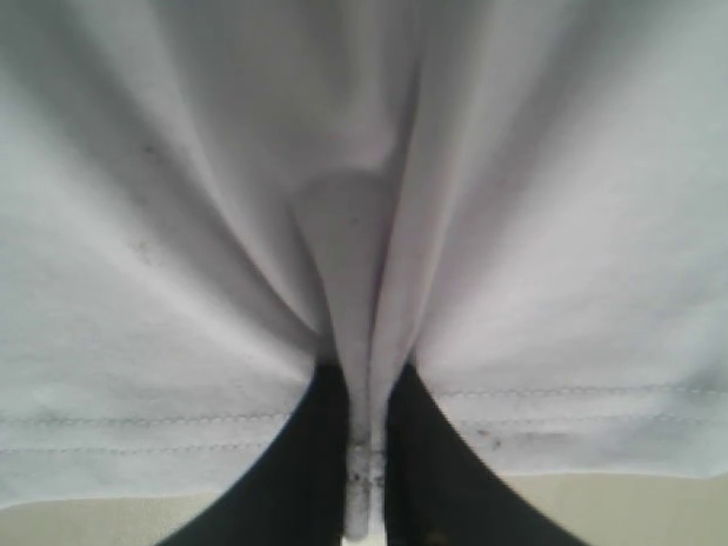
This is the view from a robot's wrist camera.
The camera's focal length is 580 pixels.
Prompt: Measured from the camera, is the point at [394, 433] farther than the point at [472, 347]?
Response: no

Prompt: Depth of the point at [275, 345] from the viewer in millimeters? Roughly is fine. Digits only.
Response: 112

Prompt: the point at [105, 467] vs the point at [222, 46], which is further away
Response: point at [105, 467]

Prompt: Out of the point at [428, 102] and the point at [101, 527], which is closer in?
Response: point at [428, 102]

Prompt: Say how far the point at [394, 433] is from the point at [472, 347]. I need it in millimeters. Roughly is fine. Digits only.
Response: 29

